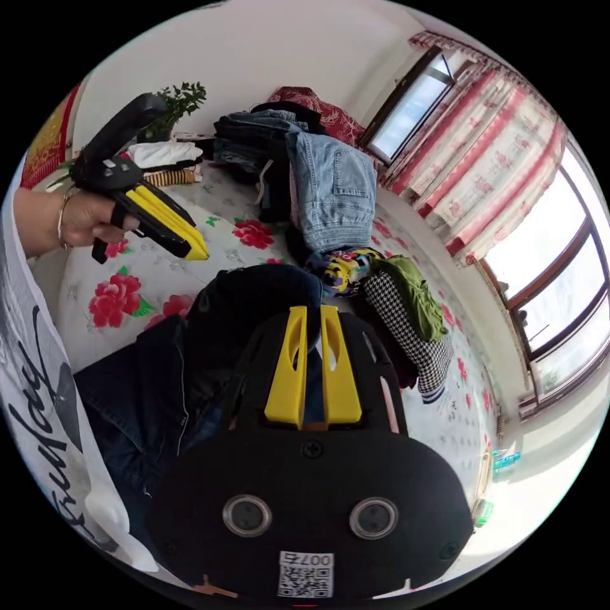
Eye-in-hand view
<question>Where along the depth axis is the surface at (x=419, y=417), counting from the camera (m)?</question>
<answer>0.494 meters.</answer>
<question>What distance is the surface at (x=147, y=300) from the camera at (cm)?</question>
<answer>30.4 centimeters.</answer>
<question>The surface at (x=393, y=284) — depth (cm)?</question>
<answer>46.0 centimeters.</answer>
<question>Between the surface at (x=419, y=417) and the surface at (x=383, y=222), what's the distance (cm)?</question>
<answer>151.7 centimeters.</answer>
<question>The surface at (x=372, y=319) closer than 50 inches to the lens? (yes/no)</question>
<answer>Yes.</answer>
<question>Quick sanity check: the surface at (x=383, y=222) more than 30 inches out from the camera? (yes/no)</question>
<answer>Yes.</answer>
